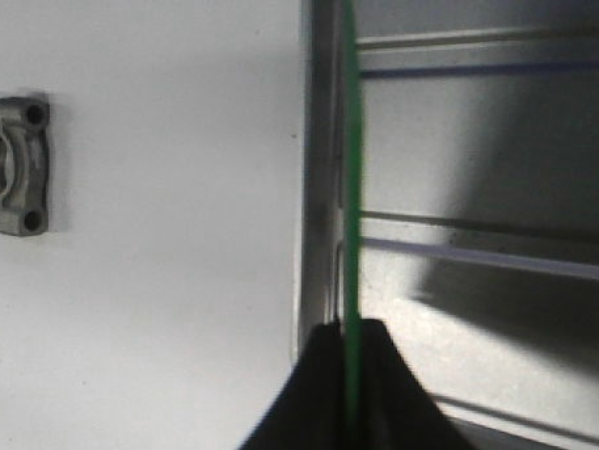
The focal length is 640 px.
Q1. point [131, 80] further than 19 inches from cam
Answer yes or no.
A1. No

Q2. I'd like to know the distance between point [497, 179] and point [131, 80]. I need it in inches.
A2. ~5.3 inches

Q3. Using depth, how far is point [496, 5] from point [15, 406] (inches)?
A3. They're about 9.8 inches apart.

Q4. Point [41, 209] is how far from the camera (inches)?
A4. Somewhere near 10.1 inches.

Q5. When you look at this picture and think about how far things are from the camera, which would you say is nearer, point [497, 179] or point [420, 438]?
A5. Point [420, 438] is in front.

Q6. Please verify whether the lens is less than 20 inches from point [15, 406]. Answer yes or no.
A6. Yes

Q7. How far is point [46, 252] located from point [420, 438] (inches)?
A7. Looks like 8.5 inches.

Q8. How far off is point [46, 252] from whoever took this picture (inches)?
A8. It's roughly 10.3 inches from the lens.

